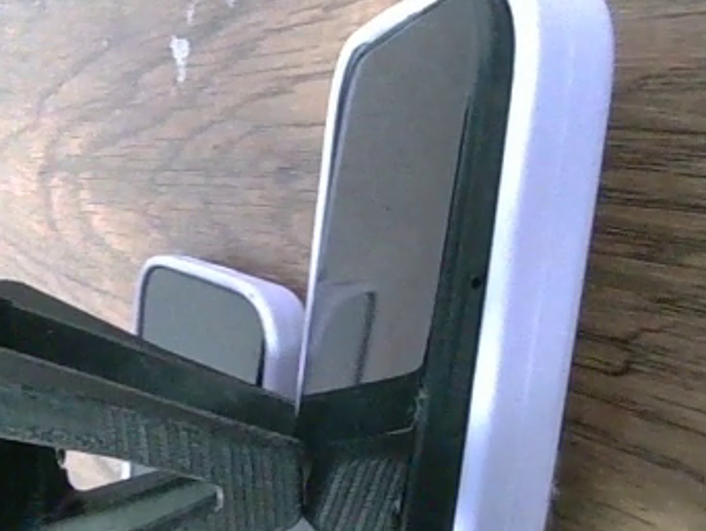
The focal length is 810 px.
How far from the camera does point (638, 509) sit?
0.12 metres

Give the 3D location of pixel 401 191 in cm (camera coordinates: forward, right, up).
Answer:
(12.3, 0.7, 1.1)

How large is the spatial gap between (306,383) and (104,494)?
5.4 cm

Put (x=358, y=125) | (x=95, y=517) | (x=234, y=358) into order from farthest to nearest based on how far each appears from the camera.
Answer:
1. (x=234, y=358)
2. (x=95, y=517)
3. (x=358, y=125)

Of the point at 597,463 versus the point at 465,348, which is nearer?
the point at 465,348

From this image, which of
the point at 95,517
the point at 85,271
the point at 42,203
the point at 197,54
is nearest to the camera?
the point at 95,517

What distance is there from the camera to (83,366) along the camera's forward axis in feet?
0.54

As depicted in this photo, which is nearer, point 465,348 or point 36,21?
point 465,348

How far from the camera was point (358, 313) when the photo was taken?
13.6 centimetres

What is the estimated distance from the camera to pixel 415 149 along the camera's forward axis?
0.393 feet

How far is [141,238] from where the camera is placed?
10.23 inches

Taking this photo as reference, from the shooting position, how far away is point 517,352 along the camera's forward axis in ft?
0.32

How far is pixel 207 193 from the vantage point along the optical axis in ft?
0.73

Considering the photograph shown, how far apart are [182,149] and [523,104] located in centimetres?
15.7

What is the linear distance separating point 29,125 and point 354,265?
0.934 feet

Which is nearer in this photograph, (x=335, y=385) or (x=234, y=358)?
(x=335, y=385)

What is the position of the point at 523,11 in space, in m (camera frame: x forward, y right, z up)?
(0.099, 0.020, 0.030)

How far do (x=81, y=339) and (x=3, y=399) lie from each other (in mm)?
40

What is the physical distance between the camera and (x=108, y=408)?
0.428 feet

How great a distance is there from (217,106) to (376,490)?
131 millimetres

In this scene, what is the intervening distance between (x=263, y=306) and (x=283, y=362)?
0.01 metres

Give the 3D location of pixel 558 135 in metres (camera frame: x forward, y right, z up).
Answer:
(0.096, 0.023, 0.015)

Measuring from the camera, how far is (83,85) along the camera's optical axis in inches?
12.16
